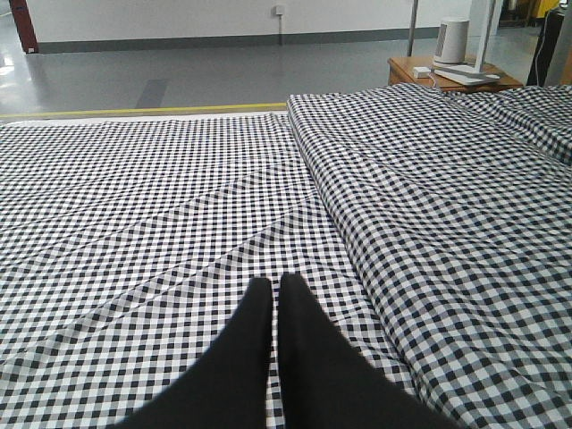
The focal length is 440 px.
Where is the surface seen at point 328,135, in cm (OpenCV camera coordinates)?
(13.0, -16.0, 114.8)

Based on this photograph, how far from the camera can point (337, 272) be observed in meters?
0.79

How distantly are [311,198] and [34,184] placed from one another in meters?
0.70

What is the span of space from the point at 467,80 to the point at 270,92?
1.99 m

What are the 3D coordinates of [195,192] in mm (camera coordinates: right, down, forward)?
(-199, -10, 1053)

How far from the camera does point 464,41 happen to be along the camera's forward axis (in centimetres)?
189.7

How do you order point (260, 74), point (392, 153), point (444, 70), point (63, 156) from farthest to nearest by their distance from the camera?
point (260, 74) → point (444, 70) → point (63, 156) → point (392, 153)

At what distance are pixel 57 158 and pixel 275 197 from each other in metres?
0.67

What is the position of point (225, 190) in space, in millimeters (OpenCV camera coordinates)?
(-127, -14, 1056)

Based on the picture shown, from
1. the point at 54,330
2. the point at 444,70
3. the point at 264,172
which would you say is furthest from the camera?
the point at 444,70

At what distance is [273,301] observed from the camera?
0.10 meters

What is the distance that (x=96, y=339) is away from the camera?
0.68m

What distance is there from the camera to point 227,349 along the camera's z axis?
0.08m

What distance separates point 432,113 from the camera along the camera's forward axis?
1.21m

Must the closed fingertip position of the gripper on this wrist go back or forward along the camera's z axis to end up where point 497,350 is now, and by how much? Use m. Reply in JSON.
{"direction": "forward", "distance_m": 0.411}

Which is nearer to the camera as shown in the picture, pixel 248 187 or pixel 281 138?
pixel 248 187

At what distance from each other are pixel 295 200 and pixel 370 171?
182 millimetres

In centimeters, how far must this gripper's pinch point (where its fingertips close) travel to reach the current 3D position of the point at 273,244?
75.7

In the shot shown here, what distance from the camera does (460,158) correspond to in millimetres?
977

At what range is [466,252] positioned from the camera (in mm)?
686

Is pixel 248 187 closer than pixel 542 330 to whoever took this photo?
No

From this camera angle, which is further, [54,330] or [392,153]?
[392,153]

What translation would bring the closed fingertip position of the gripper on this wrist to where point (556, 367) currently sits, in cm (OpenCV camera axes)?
(31.8, 16.6, 39.0)

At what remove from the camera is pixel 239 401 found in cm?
6.3

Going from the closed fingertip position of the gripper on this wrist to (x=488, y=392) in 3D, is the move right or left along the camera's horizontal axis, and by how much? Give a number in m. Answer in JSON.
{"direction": "right", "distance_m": 0.231}

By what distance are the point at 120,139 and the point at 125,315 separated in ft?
2.55

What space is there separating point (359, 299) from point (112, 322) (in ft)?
1.31
